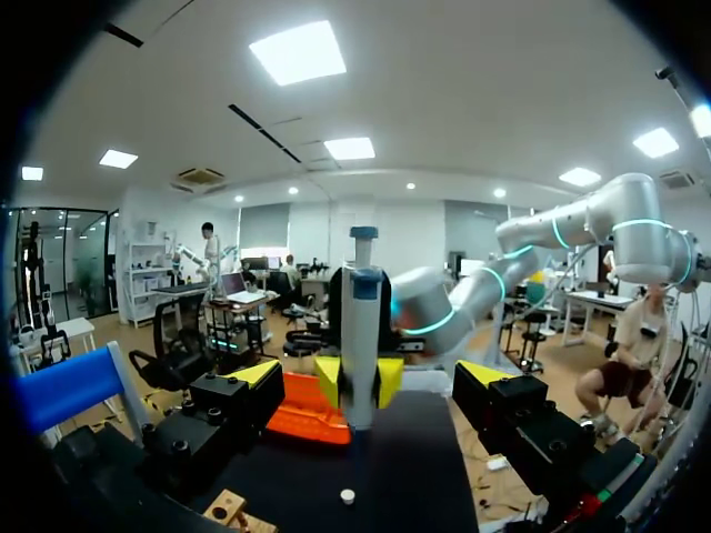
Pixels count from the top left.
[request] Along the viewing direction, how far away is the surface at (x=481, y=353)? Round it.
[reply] around 2.4 m
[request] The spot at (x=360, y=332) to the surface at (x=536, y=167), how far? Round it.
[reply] around 4.0 m
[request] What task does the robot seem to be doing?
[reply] A gripper seems to be holding a pale tube with a blue top above a dark tabletop.
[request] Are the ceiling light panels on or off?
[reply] Switched on
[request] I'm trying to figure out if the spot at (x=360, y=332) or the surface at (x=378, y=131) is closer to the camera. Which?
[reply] the spot at (x=360, y=332)
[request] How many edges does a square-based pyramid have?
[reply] A square-based pyramid has eight edges.
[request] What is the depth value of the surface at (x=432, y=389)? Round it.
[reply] around 1.6 m
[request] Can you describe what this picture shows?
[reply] A wide-angle view of a bright robotics lab, with black and yellow gripper fingers in front, a silver robot arm with glowing rings on the right, and people in the background.
